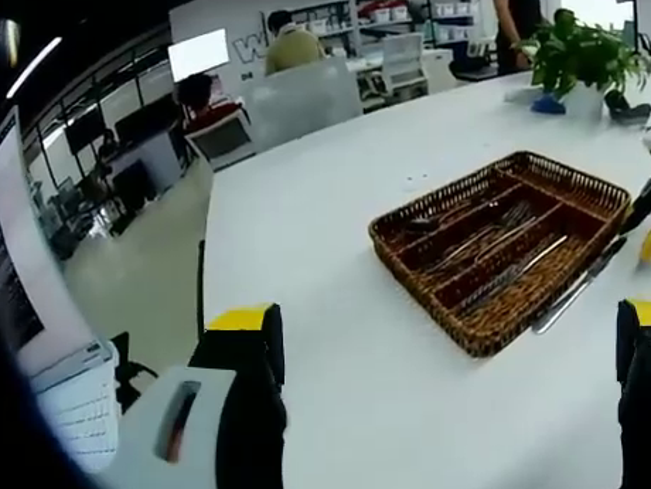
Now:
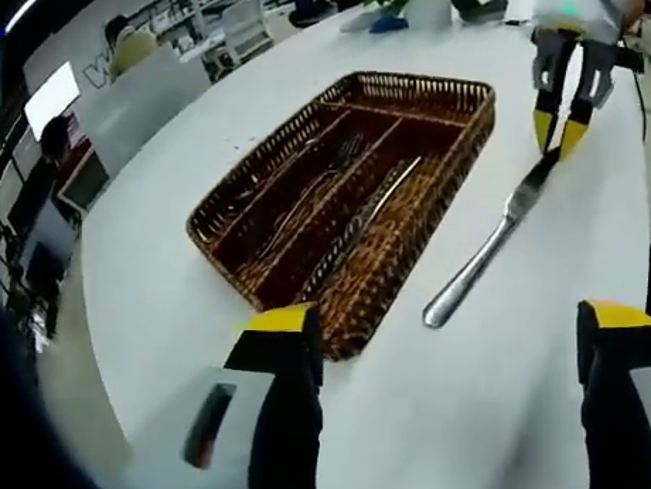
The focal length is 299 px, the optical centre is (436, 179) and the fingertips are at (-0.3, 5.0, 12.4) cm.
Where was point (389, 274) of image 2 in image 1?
[531, 311]
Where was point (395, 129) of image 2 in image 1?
[555, 210]
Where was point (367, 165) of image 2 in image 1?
[532, 231]
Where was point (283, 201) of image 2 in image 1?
[457, 237]
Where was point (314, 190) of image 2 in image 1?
[483, 237]
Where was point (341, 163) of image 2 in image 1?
[505, 222]
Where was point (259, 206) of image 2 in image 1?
[441, 235]
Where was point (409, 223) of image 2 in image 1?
[555, 282]
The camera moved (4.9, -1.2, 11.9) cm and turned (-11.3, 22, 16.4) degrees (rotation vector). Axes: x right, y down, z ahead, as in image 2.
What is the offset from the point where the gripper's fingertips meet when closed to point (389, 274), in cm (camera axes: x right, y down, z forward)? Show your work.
Same point in image 1: (531, 311)
Lens distortion: too large to triangulate
Depth by eye ≈ 21.8 cm
Right of the camera ≈ -3.6 cm
Down from the camera ≈ 7.2 cm
Offset = (right, down, depth) − fingertips = (-3.6, 7.2, 21.8) − (-0.3, 5.0, 12.4) = (-3.3, 2.2, 9.4) cm
Between the fingers? no
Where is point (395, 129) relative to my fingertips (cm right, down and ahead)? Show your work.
Same point in image 1: (555, 210)
Lens distortion: too large to triangulate
Depth by eye ≈ 33.5 cm
Right of the camera = (x − centre x) × depth ÷ focal length = (395 − 436) × 33.5 ÷ 299 = -4.6 cm
Down from the camera = (y − centre y) × depth ÷ focal length = (129 − 179) × 33.5 ÷ 299 = -5.6 cm
Offset = (right, down, depth) − fingertips = (-4.6, -5.6, 33.5) − (-0.3, 5.0, 12.4) = (-4.3, -10.6, 21.1) cm
Between the fingers? no
